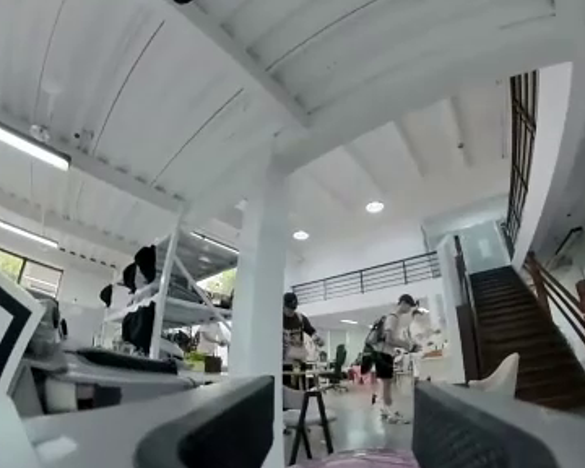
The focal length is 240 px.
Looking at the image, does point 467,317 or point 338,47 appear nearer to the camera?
point 338,47

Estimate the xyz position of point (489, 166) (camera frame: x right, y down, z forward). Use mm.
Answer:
(4913, -1891, 4918)

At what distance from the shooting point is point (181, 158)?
237.5 cm

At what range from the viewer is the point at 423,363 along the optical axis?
2.44 metres

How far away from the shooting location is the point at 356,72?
1512mm

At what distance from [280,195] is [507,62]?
1788 mm

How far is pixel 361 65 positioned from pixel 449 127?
4.18m

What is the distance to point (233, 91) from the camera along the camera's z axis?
173.7 centimetres

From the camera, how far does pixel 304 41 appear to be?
1.38m

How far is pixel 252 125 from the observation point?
2011 mm

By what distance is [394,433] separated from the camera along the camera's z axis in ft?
6.27

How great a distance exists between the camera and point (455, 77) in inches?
45.56

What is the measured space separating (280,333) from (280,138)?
149.8cm

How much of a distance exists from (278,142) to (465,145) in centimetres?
501.4

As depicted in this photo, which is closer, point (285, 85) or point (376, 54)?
point (376, 54)

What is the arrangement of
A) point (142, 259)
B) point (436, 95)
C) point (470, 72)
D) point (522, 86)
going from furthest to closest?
point (522, 86) → point (142, 259) → point (436, 95) → point (470, 72)

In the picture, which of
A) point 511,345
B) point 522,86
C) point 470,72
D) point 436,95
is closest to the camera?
point 470,72

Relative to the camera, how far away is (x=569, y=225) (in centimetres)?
236.6

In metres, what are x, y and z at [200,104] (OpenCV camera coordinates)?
(-0.745, -1.011, 1.848)

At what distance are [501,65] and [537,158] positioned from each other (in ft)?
5.75

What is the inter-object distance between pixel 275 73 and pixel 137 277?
70.74 inches

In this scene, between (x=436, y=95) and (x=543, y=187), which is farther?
(x=543, y=187)

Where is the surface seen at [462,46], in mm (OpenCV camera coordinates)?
(980, -1230, 1111)
